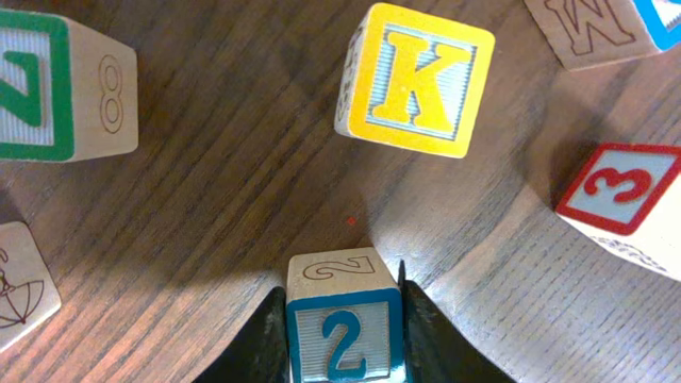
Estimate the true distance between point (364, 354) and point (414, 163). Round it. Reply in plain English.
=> Approximately 0.06 meters.
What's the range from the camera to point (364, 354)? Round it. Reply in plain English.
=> About 0.09 meters from the camera.
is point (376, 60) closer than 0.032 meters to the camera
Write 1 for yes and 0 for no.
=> 0
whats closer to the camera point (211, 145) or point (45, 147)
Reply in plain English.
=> Point (45, 147) is closer.
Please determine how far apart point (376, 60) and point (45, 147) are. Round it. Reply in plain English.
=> I'd say 0.07 meters.
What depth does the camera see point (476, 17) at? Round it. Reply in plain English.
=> Approximately 0.11 meters.
